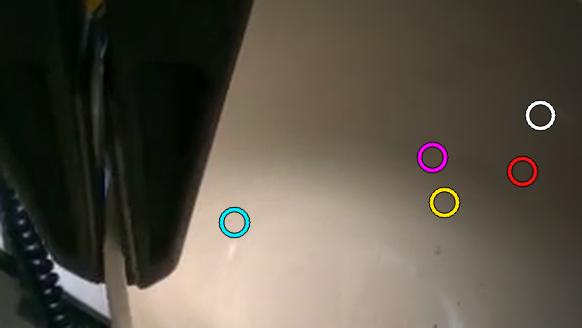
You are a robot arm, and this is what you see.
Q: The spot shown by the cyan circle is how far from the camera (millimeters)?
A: About 181 millimetres.
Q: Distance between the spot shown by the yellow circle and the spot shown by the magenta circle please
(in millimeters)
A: The distance is about 13 millimetres.
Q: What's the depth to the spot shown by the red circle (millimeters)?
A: Approximately 201 millimetres.
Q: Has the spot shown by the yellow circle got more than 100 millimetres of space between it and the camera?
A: yes
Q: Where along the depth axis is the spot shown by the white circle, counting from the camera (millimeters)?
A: Roughly 196 millimetres.
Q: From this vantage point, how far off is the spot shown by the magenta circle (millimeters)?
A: Around 203 millimetres.
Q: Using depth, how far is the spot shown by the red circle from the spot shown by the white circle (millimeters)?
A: I get 16 millimetres.
